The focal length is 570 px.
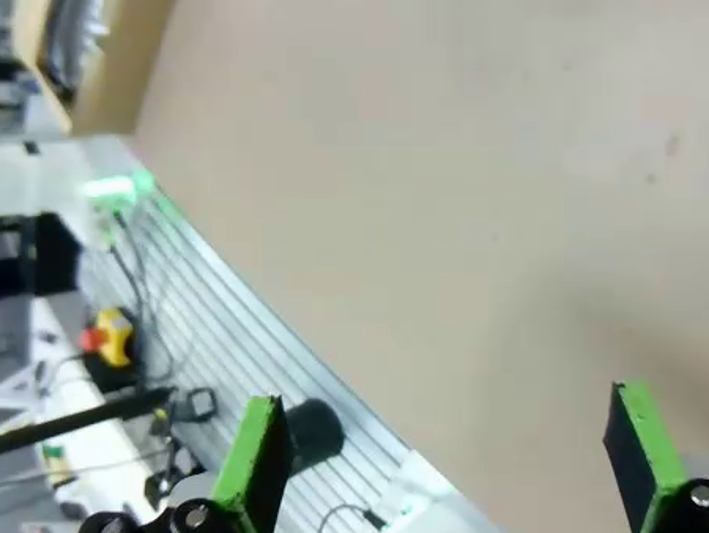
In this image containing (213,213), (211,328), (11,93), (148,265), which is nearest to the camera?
(213,213)

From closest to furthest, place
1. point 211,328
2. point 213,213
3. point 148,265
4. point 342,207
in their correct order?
point 342,207 → point 213,213 → point 211,328 → point 148,265

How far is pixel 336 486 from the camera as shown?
710 mm

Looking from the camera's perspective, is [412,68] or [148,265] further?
[148,265]

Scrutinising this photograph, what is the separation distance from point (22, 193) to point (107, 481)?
22.25 inches

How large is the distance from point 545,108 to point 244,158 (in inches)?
11.26

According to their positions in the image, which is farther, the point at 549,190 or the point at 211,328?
the point at 211,328

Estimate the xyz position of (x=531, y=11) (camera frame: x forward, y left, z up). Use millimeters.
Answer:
(313, -105, 155)

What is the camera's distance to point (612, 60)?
0.286 metres

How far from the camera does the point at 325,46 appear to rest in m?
0.427

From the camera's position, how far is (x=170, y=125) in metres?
0.589

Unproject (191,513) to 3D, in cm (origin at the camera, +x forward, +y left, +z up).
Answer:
(9.9, 3.1, -4.6)

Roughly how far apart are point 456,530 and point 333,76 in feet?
1.455

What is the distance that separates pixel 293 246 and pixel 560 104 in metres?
0.254

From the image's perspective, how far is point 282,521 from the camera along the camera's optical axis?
31.64 inches

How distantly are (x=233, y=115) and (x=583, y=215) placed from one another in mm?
334

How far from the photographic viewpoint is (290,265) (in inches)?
19.35

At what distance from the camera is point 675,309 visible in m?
0.286

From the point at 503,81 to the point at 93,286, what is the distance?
102.0 cm

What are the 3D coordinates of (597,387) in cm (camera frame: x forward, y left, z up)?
(32.4, -14.8, -7.5)

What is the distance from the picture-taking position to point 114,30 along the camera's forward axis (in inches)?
20.90

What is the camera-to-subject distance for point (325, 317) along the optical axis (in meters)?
0.473
